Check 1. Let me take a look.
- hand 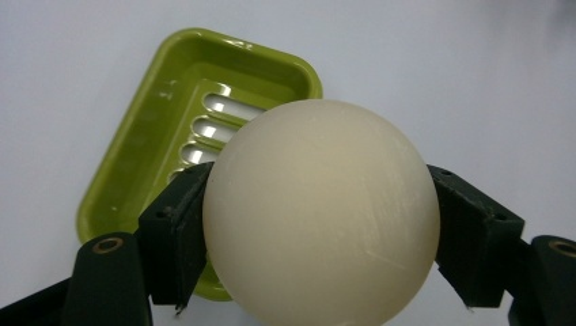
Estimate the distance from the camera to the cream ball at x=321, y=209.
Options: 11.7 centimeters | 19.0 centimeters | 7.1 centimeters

7.1 centimeters

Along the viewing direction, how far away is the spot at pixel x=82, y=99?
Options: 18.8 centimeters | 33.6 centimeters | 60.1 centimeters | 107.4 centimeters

18.8 centimeters

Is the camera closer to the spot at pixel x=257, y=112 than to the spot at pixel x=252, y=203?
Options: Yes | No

No

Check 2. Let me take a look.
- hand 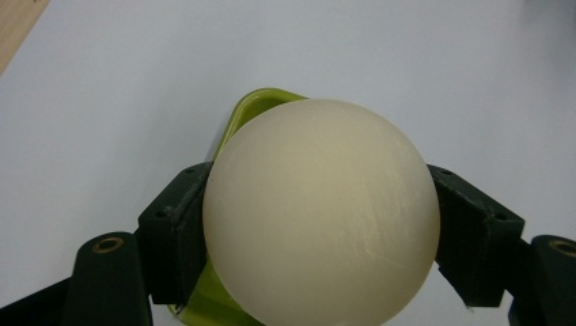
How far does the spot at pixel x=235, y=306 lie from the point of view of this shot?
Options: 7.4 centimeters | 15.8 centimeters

15.8 centimeters

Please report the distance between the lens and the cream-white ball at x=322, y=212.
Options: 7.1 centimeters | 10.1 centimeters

7.1 centimeters

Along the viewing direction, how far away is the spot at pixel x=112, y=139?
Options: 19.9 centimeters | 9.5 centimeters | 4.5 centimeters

19.9 centimeters

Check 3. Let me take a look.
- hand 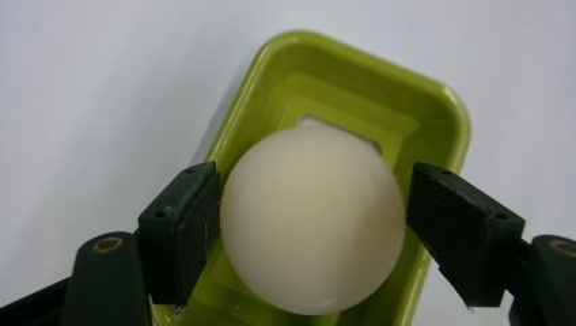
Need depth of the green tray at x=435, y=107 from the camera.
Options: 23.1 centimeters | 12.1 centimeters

12.1 centimeters

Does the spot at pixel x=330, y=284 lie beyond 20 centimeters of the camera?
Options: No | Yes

No

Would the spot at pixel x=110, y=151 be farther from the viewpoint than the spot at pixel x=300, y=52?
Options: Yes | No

Yes

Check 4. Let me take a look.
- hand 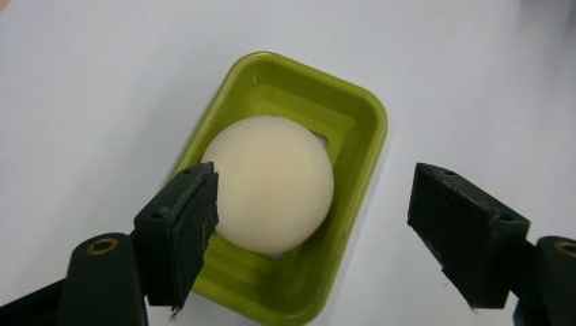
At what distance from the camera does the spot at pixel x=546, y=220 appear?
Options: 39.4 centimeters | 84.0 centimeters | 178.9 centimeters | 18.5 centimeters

18.5 centimeters

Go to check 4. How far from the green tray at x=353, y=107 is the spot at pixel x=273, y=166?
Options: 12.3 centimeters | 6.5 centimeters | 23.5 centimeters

6.5 centimeters

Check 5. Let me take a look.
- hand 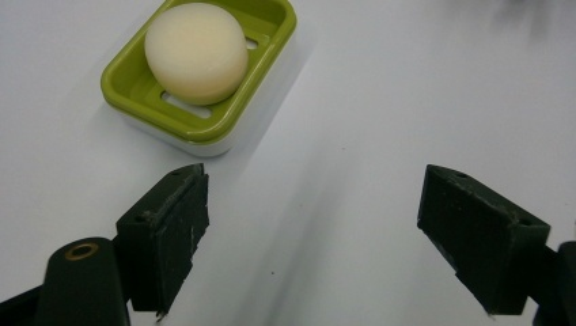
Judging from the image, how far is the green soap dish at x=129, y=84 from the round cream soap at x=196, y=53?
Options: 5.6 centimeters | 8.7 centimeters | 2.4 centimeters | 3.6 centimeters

5.6 centimeters

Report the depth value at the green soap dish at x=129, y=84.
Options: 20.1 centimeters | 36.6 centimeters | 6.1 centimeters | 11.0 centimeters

20.1 centimeters

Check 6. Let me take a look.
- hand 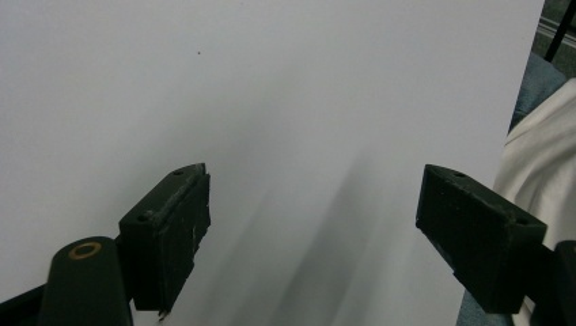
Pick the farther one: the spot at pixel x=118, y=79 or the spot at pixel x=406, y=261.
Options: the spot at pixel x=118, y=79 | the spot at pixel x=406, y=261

the spot at pixel x=118, y=79

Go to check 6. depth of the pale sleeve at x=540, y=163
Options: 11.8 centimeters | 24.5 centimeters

24.5 centimeters

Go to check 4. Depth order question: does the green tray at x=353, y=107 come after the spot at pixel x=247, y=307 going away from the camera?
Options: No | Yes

Yes

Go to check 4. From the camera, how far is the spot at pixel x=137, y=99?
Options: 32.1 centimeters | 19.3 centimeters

19.3 centimeters

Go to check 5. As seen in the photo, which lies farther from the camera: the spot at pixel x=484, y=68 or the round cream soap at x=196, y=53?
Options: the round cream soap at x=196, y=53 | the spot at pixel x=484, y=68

the spot at pixel x=484, y=68

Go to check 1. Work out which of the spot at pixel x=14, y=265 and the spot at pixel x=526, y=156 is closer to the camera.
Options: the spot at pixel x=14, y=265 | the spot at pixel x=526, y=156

the spot at pixel x=14, y=265

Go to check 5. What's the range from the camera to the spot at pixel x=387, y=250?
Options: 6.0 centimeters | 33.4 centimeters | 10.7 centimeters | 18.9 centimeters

18.9 centimeters

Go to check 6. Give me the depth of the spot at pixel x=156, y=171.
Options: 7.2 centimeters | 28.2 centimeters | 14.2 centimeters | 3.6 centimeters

14.2 centimeters

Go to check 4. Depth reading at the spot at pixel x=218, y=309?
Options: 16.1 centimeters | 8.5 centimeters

16.1 centimeters

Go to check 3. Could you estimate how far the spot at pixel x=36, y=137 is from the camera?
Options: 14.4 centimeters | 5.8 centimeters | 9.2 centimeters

14.4 centimeters

